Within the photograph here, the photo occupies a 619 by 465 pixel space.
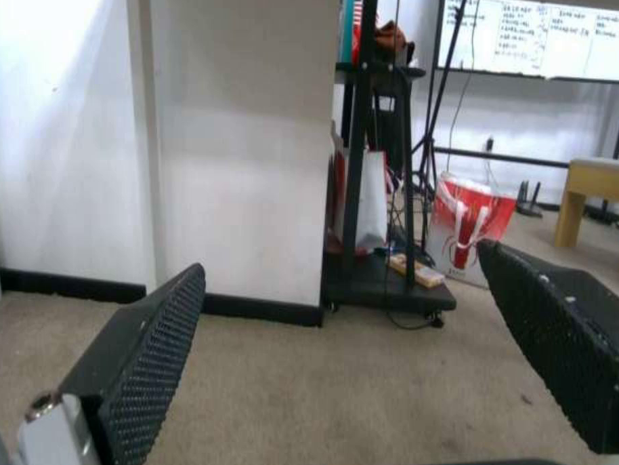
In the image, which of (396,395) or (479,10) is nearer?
(396,395)

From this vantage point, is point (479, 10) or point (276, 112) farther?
point (479, 10)

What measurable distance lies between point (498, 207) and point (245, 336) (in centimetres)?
98.6

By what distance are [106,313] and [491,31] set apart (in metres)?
2.682

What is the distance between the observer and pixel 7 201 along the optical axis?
2.929 feet

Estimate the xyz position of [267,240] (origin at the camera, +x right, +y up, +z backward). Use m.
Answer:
(-0.113, -0.017, -0.898)

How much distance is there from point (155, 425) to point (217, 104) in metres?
0.814

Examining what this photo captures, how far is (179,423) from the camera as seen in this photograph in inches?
24.51

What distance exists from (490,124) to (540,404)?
2455mm

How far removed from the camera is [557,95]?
2.712 meters

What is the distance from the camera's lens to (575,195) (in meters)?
1.880

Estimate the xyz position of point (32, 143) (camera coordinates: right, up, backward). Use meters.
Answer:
(-0.727, 0.176, -0.860)

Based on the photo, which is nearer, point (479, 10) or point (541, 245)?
point (541, 245)

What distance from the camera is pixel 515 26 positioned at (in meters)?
2.348

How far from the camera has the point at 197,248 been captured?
90.6 centimetres

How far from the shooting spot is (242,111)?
82.7 cm

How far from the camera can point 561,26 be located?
234.6 centimetres

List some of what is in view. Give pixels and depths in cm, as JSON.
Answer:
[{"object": "black cart", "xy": [385, 285], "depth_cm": 102.4}]
